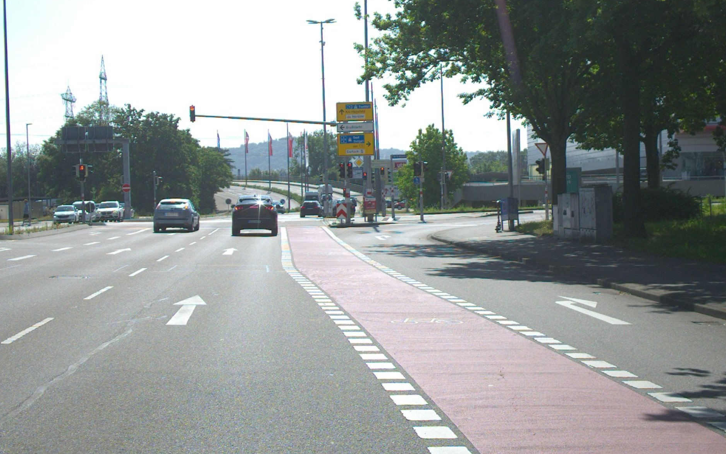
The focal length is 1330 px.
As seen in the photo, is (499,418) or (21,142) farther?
(21,142)

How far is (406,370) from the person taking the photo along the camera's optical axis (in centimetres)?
1193

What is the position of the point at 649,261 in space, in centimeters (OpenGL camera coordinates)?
(616, -74, -2857)

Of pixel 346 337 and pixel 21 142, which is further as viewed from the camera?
pixel 21 142

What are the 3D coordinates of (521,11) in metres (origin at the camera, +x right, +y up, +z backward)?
(4.05, 5.47, -33.90)

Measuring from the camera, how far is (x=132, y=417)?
9306 mm

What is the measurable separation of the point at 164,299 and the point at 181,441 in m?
11.6

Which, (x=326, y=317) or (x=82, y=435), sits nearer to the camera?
(x=82, y=435)

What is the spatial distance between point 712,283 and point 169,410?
565 inches

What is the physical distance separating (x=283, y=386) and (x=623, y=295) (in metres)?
11.5

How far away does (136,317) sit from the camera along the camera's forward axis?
1692 centimetres

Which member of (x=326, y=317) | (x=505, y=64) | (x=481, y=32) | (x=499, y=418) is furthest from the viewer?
(x=505, y=64)

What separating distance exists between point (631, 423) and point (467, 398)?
1496 millimetres

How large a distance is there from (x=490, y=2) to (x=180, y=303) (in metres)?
16.2

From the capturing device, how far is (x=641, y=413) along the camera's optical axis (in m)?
9.69

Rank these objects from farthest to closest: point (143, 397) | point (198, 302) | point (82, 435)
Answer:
point (198, 302) → point (143, 397) → point (82, 435)

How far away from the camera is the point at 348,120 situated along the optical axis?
6959 centimetres

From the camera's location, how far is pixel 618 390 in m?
10.7

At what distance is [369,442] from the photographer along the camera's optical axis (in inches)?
333

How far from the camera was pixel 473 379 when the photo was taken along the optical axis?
11.3m

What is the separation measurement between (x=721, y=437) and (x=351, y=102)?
203 ft

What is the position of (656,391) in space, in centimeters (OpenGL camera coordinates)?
(236, -131, -1067)

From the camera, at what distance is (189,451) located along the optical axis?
8.01 metres
